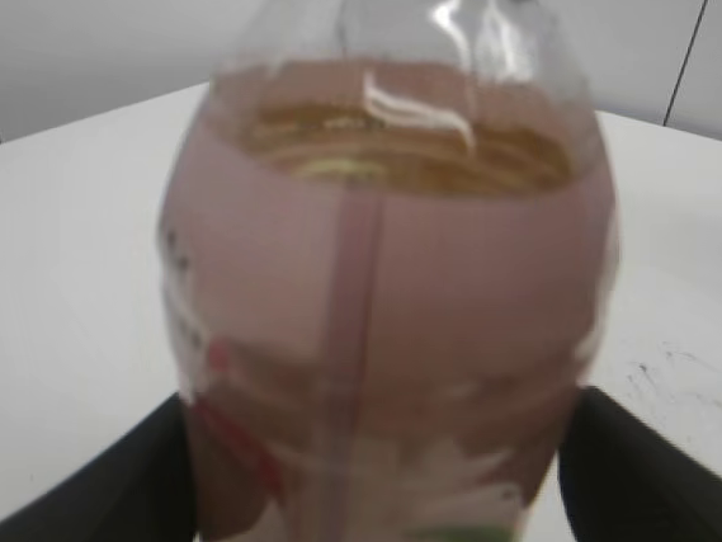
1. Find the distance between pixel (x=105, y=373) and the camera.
The camera is 26.3 cm from pixel (x=105, y=373).
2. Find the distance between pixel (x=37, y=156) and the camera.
The camera is 39.5 cm from pixel (x=37, y=156).
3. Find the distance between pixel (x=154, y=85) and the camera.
The camera is 51.8 cm from pixel (x=154, y=85).
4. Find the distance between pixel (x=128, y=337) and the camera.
The camera is 28.1 cm from pixel (x=128, y=337).
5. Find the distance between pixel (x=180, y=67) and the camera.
The camera is 52.5 cm from pixel (x=180, y=67).
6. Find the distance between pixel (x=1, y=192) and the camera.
The camera is 36.1 cm from pixel (x=1, y=192).
